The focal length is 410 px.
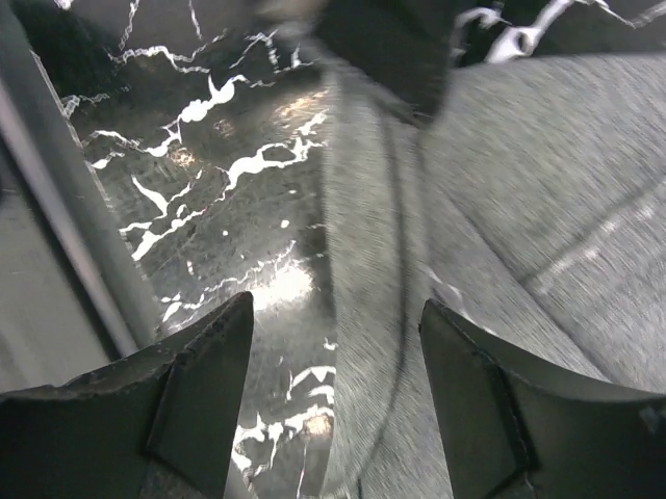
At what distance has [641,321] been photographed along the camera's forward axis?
0.169 metres

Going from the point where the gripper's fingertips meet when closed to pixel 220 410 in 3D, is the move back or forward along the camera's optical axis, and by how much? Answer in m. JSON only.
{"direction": "back", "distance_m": 0.038}

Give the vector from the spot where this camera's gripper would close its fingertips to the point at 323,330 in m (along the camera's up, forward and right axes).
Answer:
(-0.017, 0.047, -0.005)

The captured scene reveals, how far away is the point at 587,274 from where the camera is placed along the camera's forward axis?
16.9cm

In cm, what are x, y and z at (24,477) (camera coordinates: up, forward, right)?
(-2.7, 4.8, -3.7)

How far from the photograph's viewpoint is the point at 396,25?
10.9cm

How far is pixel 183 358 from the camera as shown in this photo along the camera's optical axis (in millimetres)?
90

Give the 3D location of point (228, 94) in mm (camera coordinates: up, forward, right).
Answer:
(71, 180, -48)

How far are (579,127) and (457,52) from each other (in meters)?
0.056

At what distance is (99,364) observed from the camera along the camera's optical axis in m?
0.223

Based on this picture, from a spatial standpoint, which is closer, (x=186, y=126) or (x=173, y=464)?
(x=173, y=464)

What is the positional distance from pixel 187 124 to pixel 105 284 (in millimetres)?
98

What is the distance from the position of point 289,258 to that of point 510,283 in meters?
0.099

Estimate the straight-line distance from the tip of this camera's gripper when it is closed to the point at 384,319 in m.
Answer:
0.033

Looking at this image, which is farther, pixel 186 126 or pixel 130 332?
pixel 130 332

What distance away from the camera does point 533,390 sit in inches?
2.64

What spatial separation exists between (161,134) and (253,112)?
1.83 inches

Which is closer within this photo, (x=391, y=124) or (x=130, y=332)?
(x=391, y=124)

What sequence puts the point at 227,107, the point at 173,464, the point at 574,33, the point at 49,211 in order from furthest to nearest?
the point at 49,211 > the point at 227,107 > the point at 574,33 > the point at 173,464

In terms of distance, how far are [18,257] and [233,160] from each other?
13.5 centimetres

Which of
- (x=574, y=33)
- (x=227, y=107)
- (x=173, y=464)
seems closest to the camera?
(x=173, y=464)

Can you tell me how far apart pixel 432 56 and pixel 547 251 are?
9.6cm

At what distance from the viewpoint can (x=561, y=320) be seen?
0.175 metres

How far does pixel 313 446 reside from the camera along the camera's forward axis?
21.2 centimetres

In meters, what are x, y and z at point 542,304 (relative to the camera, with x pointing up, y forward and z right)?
(-0.022, 0.176, 0.089)

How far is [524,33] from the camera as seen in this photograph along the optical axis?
0.155 meters

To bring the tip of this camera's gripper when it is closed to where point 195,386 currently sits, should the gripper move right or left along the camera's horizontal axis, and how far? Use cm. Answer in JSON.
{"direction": "left", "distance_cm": 3.1}
